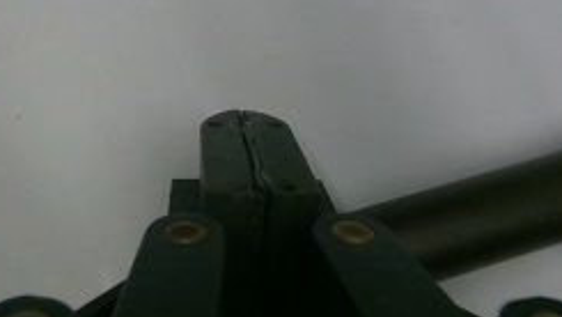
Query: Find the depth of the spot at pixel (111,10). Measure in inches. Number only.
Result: 4.5
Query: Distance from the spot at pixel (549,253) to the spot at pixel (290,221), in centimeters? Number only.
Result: 5.6
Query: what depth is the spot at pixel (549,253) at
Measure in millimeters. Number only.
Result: 104
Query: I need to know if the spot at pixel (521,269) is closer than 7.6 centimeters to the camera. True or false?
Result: false
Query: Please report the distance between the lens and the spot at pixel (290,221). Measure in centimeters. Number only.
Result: 7.7
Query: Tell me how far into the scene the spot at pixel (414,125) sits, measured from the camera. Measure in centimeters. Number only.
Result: 12.6
